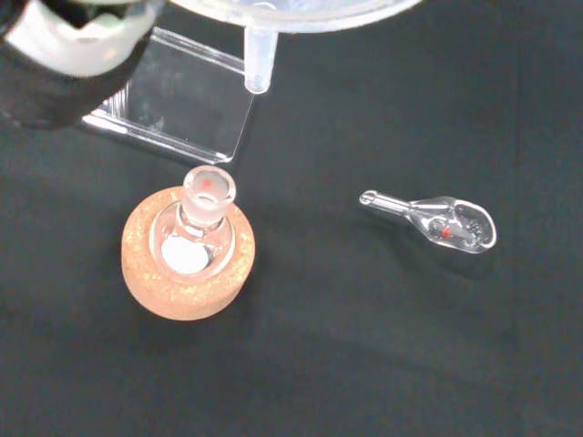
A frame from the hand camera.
How much distance lies between the surface at (85, 304) and the surface at (70, 225), point to point? In m, please. Round it. approx. 0.05 m
How much distance lies between the surface at (99, 383) and the surface at (488, 112), point to point? In m, please. Round it. approx. 0.39 m
How much distance lies between the surface at (311, 381) and the surface at (218, 149), point to point? In m, please. Round it. approx. 0.17 m
Does the surface at (488, 112) fall at a range of less than 1 m from the camera? Return a boolean. true
depth from camera for the surface at (311, 381)
In m, please. Round it. approx. 0.35 m
Where along the depth axis is the surface at (104, 277), counting from the camera? In m, please. Round it. approx. 0.34 m
